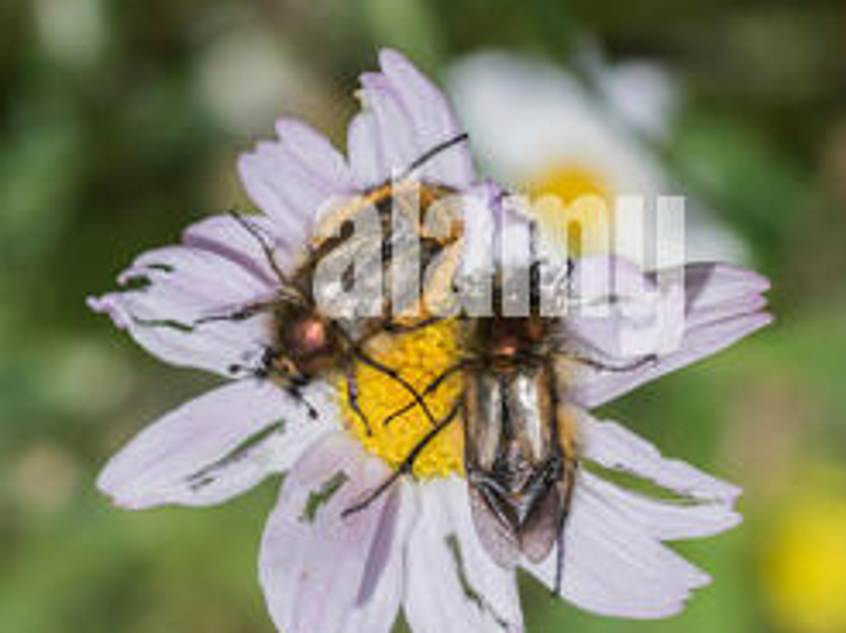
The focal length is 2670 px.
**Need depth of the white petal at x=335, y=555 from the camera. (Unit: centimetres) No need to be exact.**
11cm

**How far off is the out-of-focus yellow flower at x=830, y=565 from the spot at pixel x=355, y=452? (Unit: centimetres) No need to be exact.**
6cm

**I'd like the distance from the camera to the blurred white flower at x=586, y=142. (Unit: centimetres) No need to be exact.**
16cm

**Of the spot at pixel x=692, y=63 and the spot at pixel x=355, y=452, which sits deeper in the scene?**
the spot at pixel x=692, y=63

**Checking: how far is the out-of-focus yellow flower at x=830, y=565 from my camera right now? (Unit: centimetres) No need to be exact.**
16cm

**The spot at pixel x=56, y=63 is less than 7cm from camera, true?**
no

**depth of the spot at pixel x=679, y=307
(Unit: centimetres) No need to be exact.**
10cm

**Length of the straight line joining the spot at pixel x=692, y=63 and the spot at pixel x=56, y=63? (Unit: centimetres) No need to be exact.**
4cm

